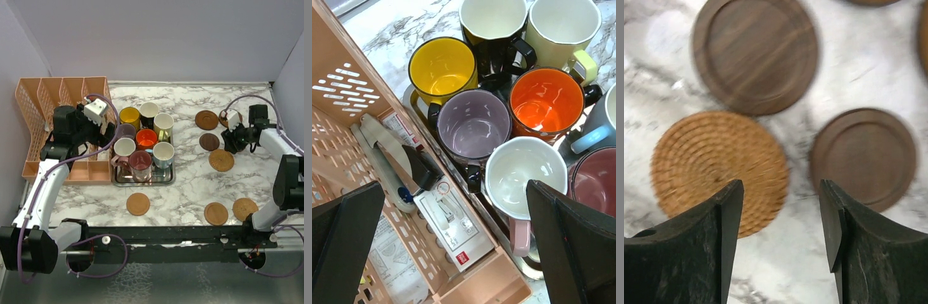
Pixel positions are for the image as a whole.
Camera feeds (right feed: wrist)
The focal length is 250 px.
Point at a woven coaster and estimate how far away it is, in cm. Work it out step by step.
Pixel: (719, 171)
Endpoints: (654, 151), (786, 190)
Size in the image = sqrt((786 - 654)^2 + (190 - 151)^2) = 138 px
Actual size: about 10.6 cm
Depth = focal length * actual size / size in the image = 250 * 10.6 / 138 = 19.2 cm
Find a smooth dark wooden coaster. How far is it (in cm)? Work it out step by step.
Pixel: (865, 158)
Endpoints: (814, 141), (915, 172)
Size in the image = sqrt((915 - 814)^2 + (172 - 141)^2) = 106 px
Actual size: about 8.8 cm
Depth = focal length * actual size / size in the image = 250 * 8.8 / 106 = 20.8 cm
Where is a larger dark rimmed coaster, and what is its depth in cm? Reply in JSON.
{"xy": [755, 56], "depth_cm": 17.5}
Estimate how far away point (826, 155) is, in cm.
19.4
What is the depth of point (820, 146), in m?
0.19
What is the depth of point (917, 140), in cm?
20.2
